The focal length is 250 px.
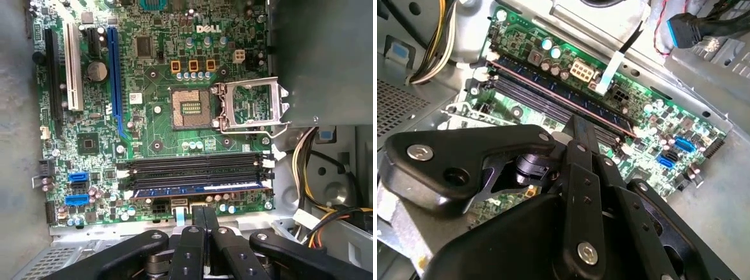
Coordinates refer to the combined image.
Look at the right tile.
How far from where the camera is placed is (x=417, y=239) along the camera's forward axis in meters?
0.062

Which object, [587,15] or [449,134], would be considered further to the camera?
[587,15]

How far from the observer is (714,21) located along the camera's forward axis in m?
0.150

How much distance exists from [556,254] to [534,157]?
49mm

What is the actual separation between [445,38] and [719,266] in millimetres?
246

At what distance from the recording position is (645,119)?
0.245m

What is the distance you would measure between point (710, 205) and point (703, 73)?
137 millimetres

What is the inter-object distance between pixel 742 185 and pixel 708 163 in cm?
4.9

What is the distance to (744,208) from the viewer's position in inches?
8.02

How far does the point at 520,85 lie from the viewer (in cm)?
23.1

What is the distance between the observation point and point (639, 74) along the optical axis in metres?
0.234

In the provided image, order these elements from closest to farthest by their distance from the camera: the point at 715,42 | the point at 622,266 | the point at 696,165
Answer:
the point at 622,266 < the point at 715,42 < the point at 696,165

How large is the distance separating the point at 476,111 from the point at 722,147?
24.4 cm

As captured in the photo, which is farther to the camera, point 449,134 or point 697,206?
point 697,206

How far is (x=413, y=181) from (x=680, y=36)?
0.188m

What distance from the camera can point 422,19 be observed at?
222mm

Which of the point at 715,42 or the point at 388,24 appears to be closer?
the point at 715,42

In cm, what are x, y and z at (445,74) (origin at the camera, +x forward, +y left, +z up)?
(24.3, 11.3, 6.3)

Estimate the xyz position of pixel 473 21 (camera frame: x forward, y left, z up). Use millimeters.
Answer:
(221, 79, 104)

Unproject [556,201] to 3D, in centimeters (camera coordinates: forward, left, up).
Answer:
(8.5, 0.2, -2.1)

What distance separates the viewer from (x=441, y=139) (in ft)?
0.262

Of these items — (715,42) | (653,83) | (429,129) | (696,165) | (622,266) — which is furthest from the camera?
(696,165)

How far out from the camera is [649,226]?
0.273 ft
